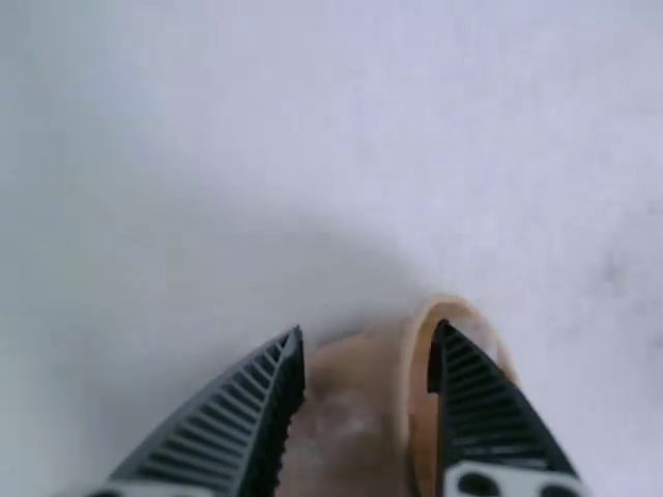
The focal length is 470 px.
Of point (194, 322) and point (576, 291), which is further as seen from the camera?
point (194, 322)

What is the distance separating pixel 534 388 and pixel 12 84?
0.224 metres

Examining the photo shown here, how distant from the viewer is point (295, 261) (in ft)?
0.570

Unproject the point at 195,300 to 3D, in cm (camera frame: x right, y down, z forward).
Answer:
(-5.3, 2.1, 18.4)

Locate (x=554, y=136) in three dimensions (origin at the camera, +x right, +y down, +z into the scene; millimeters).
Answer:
(71, -35, 150)

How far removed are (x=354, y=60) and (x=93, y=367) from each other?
0.532ft

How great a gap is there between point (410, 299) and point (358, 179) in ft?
0.155

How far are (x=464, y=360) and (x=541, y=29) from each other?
0.105 meters

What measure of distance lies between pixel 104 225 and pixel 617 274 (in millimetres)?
187

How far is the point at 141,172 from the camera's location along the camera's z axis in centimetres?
17.7

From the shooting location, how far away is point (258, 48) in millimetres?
159

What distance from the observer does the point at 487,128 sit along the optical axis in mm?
153

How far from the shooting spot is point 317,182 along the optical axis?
166 millimetres

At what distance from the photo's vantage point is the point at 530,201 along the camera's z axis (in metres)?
0.155

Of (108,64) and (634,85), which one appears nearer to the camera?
(634,85)

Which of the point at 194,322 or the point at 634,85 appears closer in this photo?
the point at 634,85

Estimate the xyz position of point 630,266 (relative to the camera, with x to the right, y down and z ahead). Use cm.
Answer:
(9.8, 0.6, 15.4)

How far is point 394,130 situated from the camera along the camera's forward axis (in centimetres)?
15.8

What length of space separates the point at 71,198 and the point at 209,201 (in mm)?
57

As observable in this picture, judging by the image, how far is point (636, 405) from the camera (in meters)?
0.163

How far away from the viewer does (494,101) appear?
0.150 m
